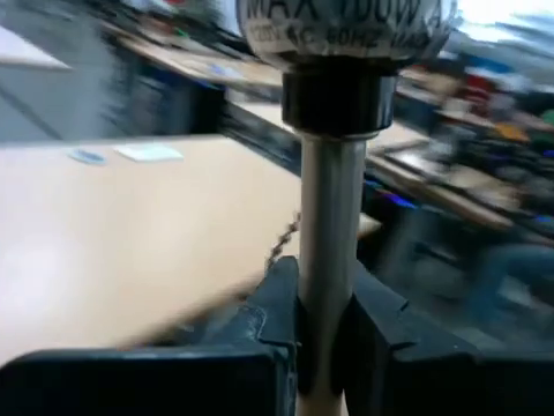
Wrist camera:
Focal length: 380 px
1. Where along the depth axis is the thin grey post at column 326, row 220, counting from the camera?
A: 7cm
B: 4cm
A
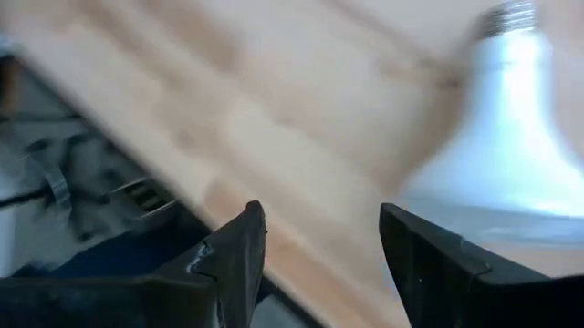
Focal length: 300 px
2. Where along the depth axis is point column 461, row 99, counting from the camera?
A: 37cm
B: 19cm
B
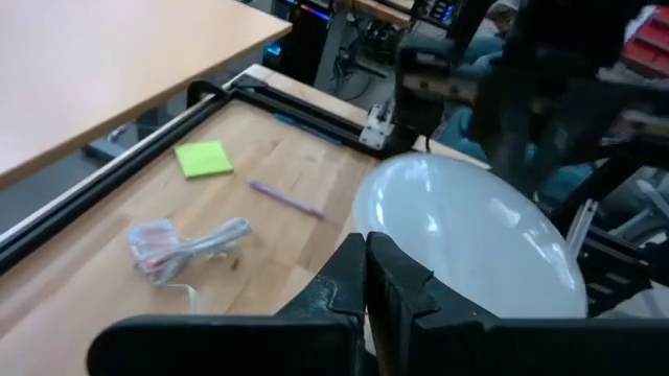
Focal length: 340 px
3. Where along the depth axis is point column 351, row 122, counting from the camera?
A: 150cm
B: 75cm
B
